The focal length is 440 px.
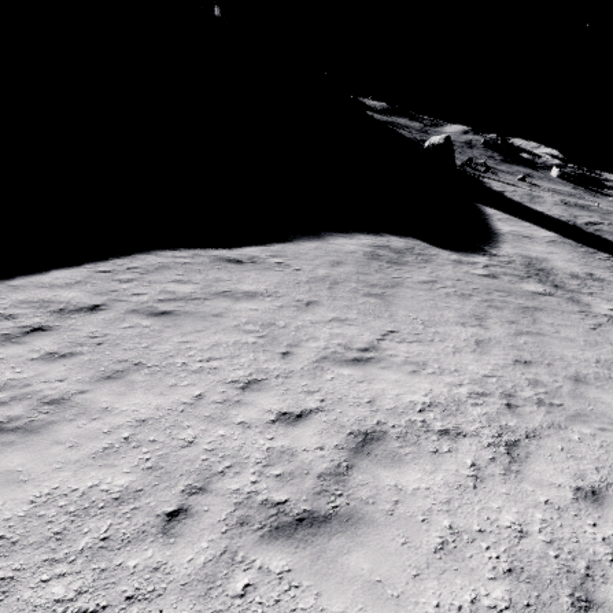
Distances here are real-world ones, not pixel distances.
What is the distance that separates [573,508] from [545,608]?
1781 millimetres

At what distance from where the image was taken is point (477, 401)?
7.75 m

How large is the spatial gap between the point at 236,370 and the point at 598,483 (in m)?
5.71

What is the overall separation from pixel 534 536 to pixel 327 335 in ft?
17.8

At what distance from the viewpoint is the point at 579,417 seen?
25.4 feet

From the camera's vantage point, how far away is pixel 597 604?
4.31 m

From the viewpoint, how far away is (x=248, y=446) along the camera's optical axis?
234 inches

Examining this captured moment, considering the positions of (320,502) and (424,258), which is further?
(424,258)

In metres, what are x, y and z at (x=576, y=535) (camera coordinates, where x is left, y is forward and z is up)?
(-3.16, 5.11, -2.68)

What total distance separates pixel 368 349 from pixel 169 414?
437cm

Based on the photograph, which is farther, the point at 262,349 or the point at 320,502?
the point at 262,349

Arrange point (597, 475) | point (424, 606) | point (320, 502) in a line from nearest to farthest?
point (424, 606) < point (320, 502) < point (597, 475)

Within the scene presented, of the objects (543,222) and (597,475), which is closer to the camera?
(597,475)

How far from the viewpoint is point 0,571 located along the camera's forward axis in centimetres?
403

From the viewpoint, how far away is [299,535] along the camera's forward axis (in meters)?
4.71

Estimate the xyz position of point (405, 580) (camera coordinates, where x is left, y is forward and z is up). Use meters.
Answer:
(-0.97, 4.33, -2.69)

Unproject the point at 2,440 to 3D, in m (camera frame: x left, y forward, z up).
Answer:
(3.78, 5.55, -1.67)

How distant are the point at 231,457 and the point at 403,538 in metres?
2.30

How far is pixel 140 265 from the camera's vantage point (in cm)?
1168

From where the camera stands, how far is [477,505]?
537 centimetres

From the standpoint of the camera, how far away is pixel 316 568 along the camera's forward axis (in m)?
4.37

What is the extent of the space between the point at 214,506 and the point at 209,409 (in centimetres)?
185

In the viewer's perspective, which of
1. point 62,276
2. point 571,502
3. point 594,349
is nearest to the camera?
point 571,502
